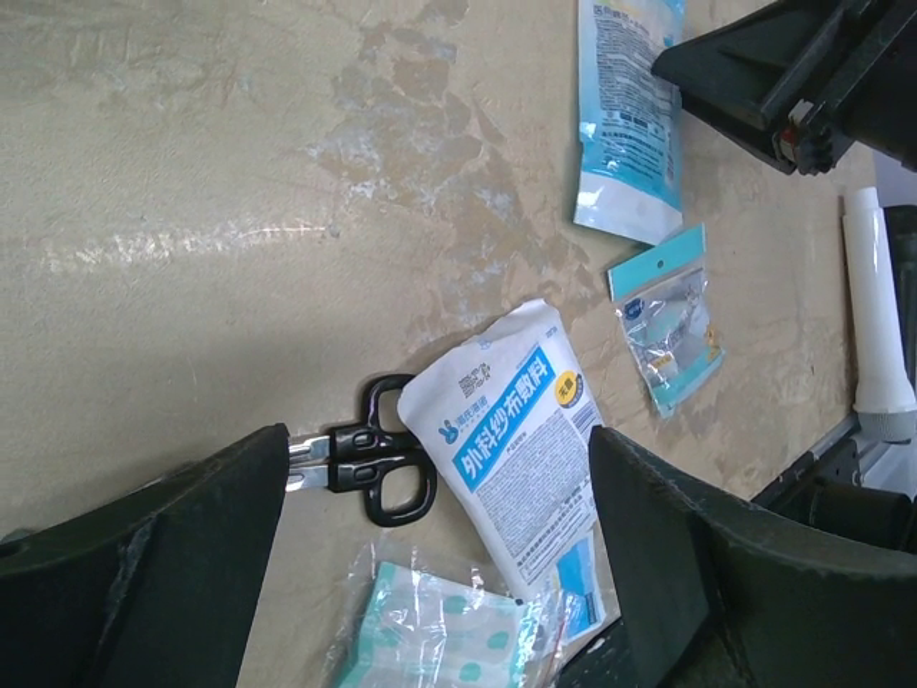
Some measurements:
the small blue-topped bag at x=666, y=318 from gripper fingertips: 22.6 centimetres
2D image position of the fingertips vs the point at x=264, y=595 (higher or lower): higher
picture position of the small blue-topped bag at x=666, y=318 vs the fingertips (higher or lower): higher
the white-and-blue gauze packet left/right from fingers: 3.1 centimetres to the right
